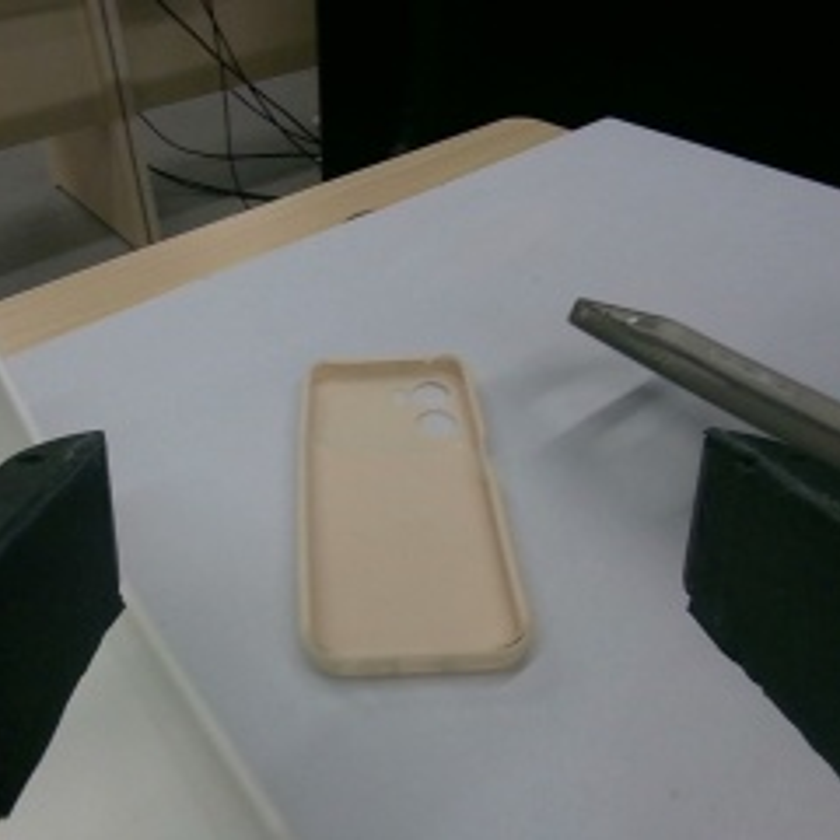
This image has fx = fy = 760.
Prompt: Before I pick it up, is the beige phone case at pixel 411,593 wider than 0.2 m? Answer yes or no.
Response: no

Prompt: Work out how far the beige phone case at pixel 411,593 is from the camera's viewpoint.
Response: 0.290 m

